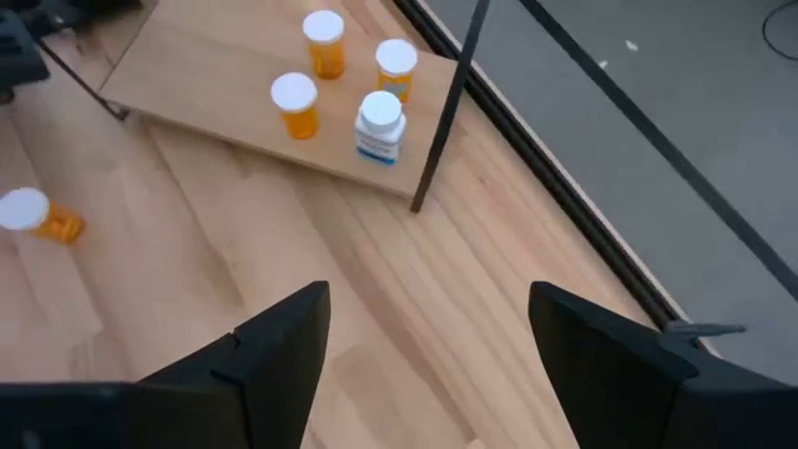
### Are you pointing at the white bottle seen at (380, 124) closely enough that the miss is under 46 mm?
Yes

### i need the depth for the white bottle seen at (380, 124)
Approx. 391 mm

